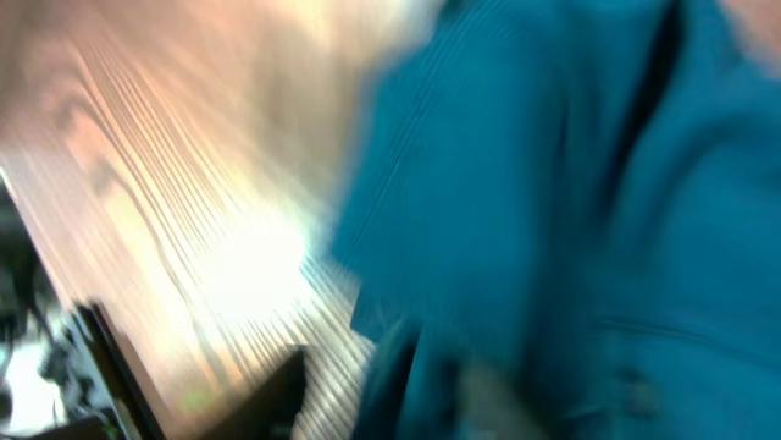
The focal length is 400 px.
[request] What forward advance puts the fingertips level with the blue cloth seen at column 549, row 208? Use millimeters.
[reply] 108 mm
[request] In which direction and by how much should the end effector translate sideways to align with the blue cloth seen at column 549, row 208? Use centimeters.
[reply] right by 7.9 cm
